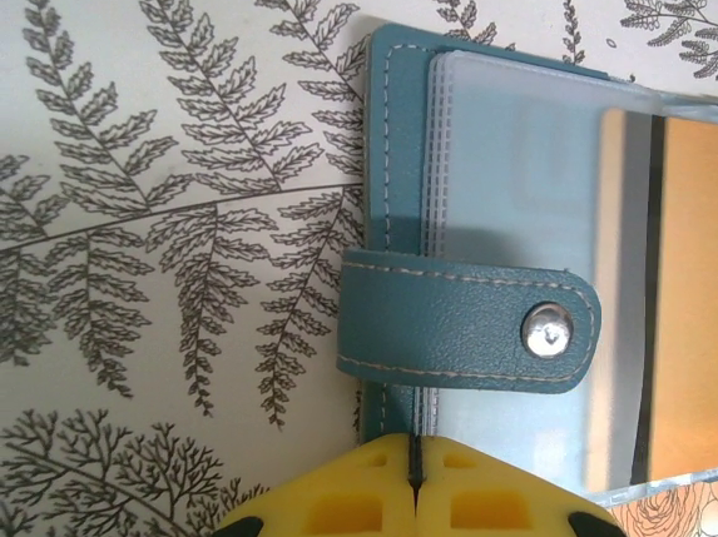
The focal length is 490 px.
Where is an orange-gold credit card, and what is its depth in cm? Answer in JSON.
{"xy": [683, 182], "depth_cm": 11.5}
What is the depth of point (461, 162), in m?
0.092
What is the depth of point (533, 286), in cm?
8.2
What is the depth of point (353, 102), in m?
0.092
